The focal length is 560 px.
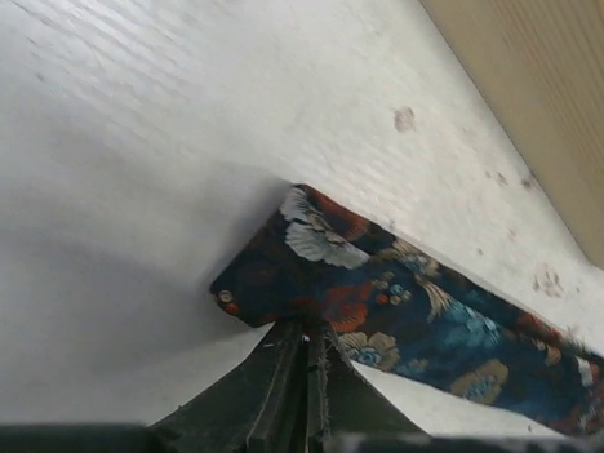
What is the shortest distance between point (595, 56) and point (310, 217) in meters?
0.075

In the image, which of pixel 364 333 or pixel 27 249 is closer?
pixel 27 249

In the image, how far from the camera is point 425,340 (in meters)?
0.168

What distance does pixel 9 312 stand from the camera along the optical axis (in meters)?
0.121

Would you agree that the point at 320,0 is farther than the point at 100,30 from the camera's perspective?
Yes

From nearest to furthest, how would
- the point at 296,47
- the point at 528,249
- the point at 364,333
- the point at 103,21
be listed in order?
1. the point at 103,21
2. the point at 296,47
3. the point at 364,333
4. the point at 528,249

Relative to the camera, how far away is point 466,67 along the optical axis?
162mm

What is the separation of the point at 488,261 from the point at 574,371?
69mm

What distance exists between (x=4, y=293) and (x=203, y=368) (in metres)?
0.052

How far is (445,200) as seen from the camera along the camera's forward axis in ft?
0.572

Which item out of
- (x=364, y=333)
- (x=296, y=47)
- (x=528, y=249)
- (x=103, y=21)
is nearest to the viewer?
(x=103, y=21)

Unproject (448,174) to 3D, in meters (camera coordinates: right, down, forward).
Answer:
(0.045, -0.016, 0.172)

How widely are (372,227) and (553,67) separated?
0.061 meters

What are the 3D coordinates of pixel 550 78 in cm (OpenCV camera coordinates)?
(6.2, -3.7, 14.0)

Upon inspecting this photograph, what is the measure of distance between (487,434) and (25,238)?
0.189 meters

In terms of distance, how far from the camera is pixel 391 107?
155 mm

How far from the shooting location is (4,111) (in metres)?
0.111

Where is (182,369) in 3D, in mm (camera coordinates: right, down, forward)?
(-31, 37, 145)

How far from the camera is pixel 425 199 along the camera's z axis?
0.170 metres

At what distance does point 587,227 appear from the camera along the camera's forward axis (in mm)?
197

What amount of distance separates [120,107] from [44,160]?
1.9 cm

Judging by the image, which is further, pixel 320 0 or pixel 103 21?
pixel 320 0

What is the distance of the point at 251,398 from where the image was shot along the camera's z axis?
0.290ft
